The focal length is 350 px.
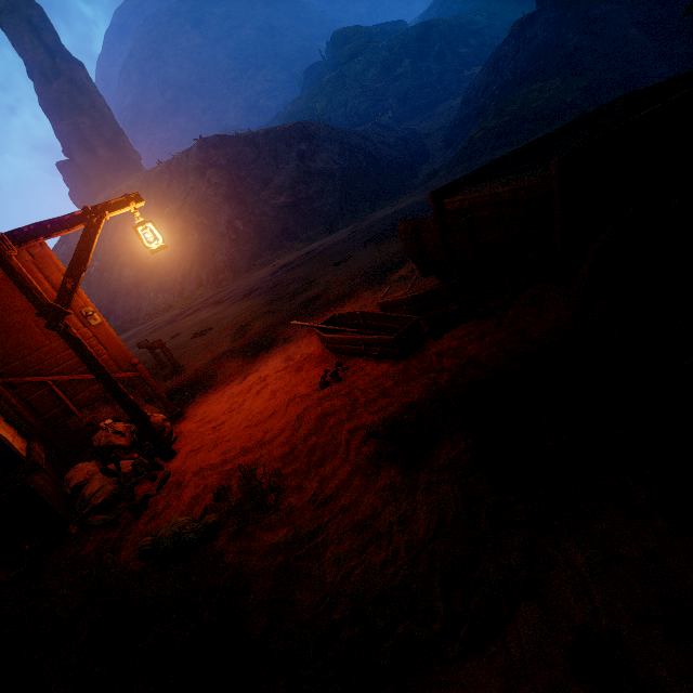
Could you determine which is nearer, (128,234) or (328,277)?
(328,277)

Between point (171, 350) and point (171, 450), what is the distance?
26.0 ft

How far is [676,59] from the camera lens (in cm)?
1797

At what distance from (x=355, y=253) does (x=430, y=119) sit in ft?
141

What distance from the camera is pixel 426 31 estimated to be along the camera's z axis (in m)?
53.5

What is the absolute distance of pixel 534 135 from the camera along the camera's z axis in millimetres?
19344

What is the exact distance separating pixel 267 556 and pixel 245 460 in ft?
4.45

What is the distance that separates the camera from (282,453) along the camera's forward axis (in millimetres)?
3621

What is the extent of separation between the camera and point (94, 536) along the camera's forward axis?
376 centimetres

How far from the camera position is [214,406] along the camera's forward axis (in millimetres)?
5539

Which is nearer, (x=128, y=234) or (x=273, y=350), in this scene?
(x=273, y=350)

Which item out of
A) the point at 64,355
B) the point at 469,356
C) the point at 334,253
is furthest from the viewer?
the point at 334,253

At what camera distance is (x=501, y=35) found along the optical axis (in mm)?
53688

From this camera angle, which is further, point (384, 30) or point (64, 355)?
point (384, 30)

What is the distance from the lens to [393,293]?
17.5 ft

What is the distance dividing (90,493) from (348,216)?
27279 millimetres

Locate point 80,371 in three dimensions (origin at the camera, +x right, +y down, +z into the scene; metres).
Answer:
(-3.86, 0.37, 5.03)

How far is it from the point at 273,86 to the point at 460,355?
97560 millimetres

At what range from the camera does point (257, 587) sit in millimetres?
2354

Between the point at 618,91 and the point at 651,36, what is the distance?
382 centimetres

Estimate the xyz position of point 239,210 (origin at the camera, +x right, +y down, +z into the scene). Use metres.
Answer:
(-9.37, -11.94, 30.45)

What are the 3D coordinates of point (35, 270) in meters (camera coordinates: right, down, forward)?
(-4.22, -1.04, 4.70)

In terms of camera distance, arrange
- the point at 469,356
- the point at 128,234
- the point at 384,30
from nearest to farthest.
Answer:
1. the point at 469,356
2. the point at 128,234
3. the point at 384,30
